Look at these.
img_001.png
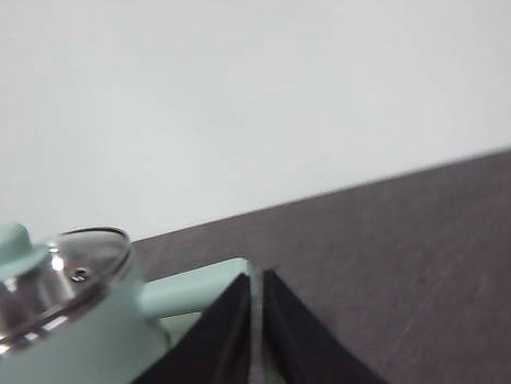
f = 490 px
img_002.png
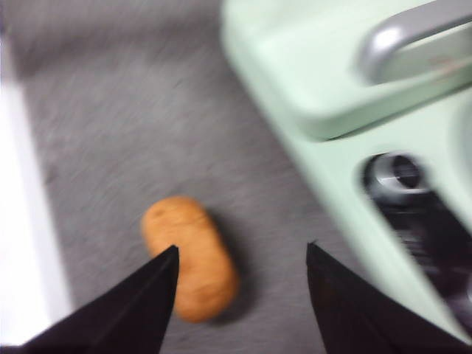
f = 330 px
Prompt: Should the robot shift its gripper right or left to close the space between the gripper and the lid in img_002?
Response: right

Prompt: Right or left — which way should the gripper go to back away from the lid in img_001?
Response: right

